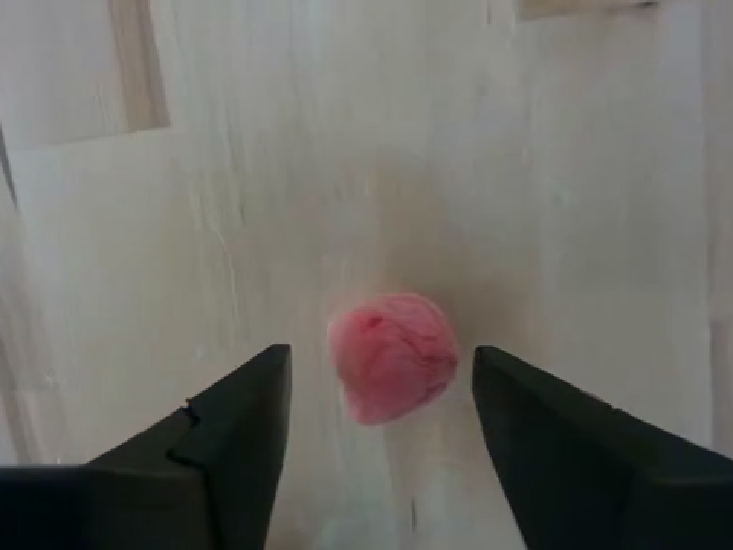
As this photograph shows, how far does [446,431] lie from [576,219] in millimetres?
63

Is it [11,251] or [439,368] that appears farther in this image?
[11,251]

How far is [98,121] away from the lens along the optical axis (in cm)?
12.2

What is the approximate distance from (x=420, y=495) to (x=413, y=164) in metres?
0.09

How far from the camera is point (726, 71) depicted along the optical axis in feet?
0.38

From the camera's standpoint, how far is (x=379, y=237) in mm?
123

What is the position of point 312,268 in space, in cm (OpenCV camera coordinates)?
(-1.4, -0.2, 12.5)

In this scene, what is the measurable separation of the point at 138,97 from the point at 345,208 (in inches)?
2.33

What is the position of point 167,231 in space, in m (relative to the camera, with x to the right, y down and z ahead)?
(-0.052, -0.011, 0.125)

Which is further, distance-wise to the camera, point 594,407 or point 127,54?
point 127,54

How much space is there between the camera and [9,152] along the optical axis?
12.4 centimetres

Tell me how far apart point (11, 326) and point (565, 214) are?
0.15m

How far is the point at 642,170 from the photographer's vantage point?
0.12m

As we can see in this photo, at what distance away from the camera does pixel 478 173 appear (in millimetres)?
120

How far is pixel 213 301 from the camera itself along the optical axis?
127 millimetres

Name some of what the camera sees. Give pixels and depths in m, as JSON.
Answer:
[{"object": "small pink ball", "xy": [391, 356], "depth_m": 0.101}]

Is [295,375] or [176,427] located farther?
[295,375]

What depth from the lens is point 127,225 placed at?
12.5 centimetres
